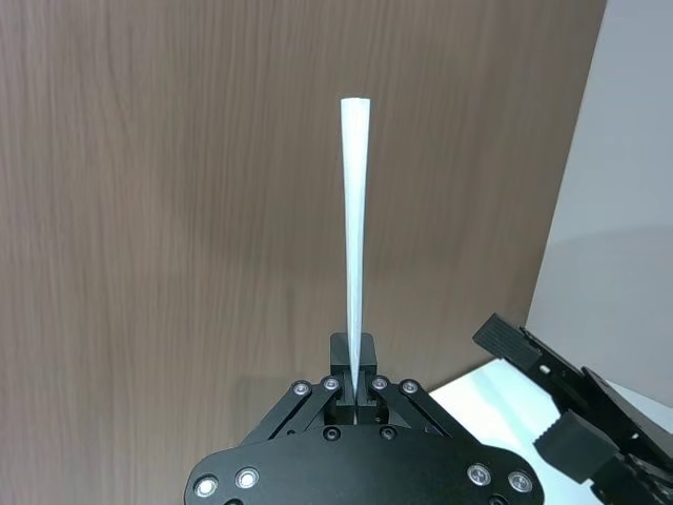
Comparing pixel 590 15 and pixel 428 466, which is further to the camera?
pixel 590 15

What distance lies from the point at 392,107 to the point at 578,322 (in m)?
0.494

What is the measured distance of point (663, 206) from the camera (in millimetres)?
544

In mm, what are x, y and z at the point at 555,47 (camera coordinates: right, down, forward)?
(276, -259, 513)

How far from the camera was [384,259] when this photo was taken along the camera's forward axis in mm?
422

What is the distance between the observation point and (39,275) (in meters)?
0.228

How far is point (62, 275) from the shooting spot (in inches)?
9.28

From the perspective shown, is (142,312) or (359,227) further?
(142,312)

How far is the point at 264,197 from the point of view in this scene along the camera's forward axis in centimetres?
31.0

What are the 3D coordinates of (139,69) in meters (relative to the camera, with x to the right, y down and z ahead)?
(-0.111, -0.104, 0.231)

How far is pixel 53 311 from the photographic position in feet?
0.780

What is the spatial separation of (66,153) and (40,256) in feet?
0.192

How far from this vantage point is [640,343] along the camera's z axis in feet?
1.923

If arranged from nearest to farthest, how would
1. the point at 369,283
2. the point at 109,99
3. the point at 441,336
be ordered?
the point at 109,99 → the point at 369,283 → the point at 441,336

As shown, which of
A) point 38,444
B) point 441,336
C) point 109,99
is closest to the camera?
point 109,99

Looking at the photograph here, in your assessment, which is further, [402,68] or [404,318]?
[404,318]

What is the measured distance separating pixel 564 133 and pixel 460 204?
258 mm

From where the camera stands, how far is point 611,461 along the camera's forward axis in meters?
0.140

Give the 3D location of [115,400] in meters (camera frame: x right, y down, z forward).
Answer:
(-0.150, 0.099, 0.278)

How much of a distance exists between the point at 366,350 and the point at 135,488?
0.258 meters

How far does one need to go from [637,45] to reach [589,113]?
9.3cm

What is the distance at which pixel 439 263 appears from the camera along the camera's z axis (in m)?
0.490

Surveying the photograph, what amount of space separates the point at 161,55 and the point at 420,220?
0.950ft
